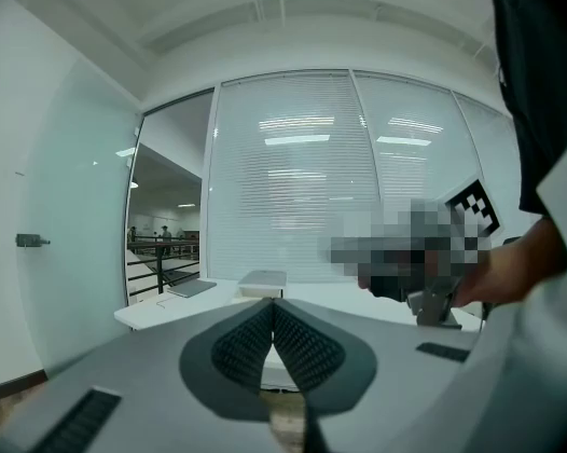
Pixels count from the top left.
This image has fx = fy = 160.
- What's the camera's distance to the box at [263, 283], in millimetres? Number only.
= 638
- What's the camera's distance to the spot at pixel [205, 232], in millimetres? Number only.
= 955
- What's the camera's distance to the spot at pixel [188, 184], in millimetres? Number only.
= 3285
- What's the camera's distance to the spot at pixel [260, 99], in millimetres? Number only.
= 974
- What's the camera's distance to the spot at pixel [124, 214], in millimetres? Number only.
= 1060
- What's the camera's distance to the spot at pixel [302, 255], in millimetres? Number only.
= 908
